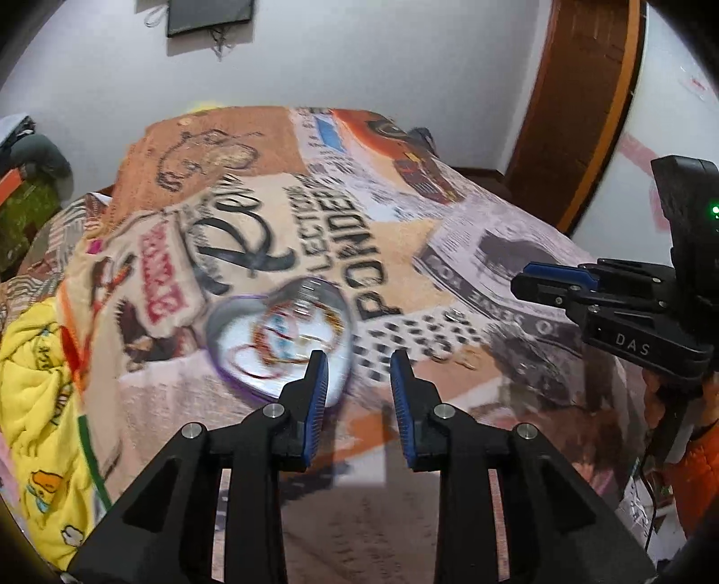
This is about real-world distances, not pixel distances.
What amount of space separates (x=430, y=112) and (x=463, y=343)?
1.712 meters

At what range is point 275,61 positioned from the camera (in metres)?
0.938

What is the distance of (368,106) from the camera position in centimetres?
130.6

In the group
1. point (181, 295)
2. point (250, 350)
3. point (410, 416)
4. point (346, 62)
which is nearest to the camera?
point (410, 416)

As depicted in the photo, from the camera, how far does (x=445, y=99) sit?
4.555 ft

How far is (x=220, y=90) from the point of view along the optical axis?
93.7 centimetres

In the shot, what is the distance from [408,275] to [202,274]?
7.57 inches

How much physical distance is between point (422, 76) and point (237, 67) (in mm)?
1027

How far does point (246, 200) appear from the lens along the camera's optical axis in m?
0.290

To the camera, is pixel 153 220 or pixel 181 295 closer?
pixel 181 295

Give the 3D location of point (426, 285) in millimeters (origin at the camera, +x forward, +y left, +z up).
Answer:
(267, -64, 4)

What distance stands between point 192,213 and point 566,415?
1.445 feet

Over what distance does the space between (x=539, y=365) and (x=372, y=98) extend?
5.095ft

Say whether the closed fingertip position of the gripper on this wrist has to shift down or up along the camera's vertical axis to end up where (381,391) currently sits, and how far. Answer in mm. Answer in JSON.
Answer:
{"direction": "down", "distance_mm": 37}

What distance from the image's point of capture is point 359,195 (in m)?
0.335

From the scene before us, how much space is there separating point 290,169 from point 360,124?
31.9 cm

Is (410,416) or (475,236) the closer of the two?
(410,416)

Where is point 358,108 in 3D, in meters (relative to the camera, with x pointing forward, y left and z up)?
(1.295, 0.013, 1.004)

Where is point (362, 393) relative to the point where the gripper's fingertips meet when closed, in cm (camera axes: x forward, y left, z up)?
(5.0, -0.1, -3.7)

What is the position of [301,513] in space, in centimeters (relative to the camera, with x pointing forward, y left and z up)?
(11.5, 3.4, -12.5)

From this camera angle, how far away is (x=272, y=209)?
276 millimetres

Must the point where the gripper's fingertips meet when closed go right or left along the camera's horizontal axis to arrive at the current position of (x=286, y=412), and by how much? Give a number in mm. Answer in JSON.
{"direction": "left", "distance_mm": 23}

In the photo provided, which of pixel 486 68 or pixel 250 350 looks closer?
pixel 250 350

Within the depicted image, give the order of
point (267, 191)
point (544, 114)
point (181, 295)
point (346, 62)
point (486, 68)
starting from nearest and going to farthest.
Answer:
point (181, 295) → point (267, 191) → point (346, 62) → point (486, 68) → point (544, 114)

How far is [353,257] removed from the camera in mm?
260

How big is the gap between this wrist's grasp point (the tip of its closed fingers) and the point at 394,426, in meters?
0.070

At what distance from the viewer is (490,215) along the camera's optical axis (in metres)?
0.368
